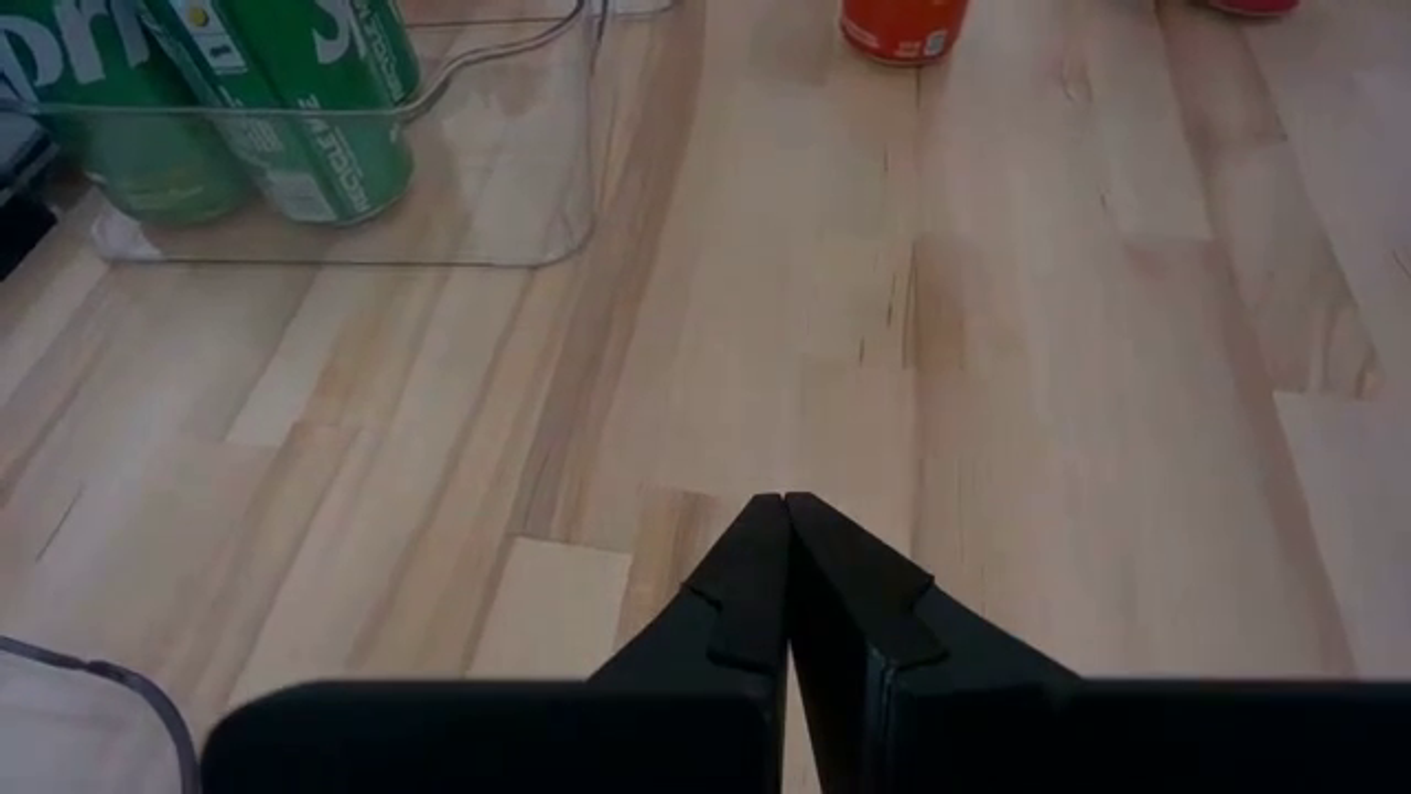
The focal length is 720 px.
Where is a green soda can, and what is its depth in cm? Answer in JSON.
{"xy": [80, 58], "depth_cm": 24.3}
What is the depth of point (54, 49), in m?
0.239
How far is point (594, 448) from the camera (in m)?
0.264
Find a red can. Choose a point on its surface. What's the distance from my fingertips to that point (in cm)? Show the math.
Where the fingertips would meet: at (776, 530), depth ≈ 11.0 cm
Red can: at (905, 31), depth ≈ 36.9 cm
Forward = object depth − fingertip depth = 36.9 − 11.0 = 25.9 cm
Right of the fingertips ≈ 9.1 cm
Down from the fingertips ≈ -21.3 cm
Total distance = √(forward² + right² + down²) = √(25.9² + 9.1² + (-21.3)²) = 34.7 cm
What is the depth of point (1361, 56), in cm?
39.2
